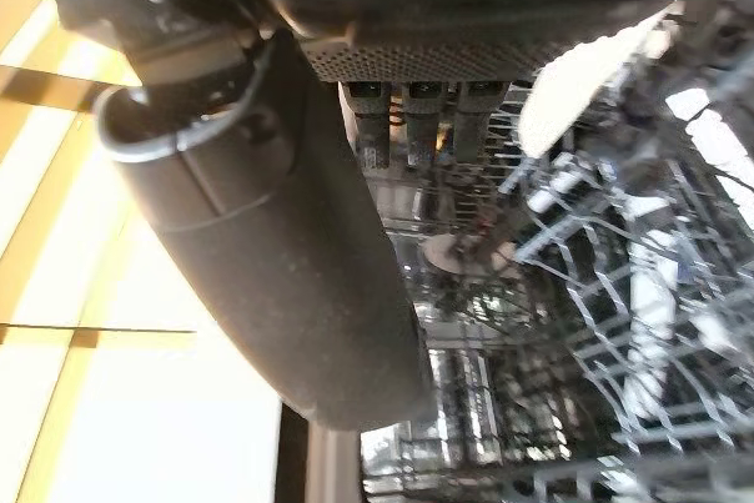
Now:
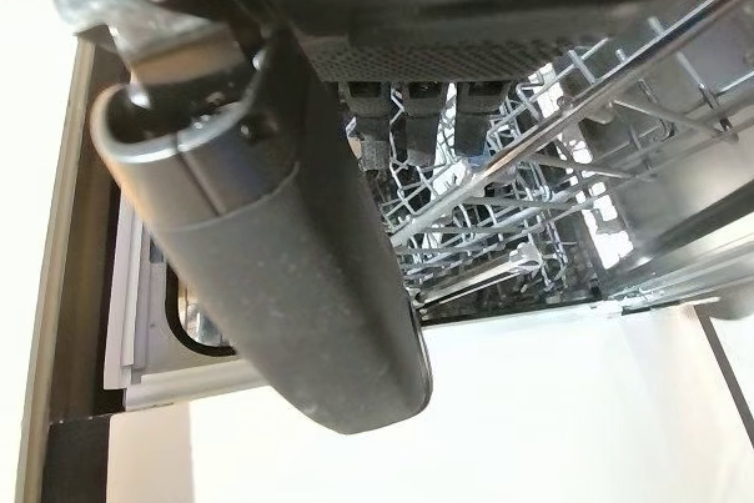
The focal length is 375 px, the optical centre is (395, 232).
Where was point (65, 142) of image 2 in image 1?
hidden
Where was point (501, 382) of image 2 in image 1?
out of view
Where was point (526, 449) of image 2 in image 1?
out of view
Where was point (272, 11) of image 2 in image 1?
on the gripper
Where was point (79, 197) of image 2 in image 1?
hidden
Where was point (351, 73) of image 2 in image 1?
on the gripper
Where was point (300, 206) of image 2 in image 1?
on the gripper
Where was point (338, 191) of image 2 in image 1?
on the gripper
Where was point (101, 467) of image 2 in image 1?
out of view
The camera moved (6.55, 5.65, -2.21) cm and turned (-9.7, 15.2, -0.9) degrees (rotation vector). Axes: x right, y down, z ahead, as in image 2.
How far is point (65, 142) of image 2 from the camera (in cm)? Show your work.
Same point in image 1: hidden, so can't triangulate
Depth by eye ≈ 21.3 cm
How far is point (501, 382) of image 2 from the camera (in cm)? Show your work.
Same point in image 1: out of view, so can't triangulate
Depth by eye ≈ 34.0 cm
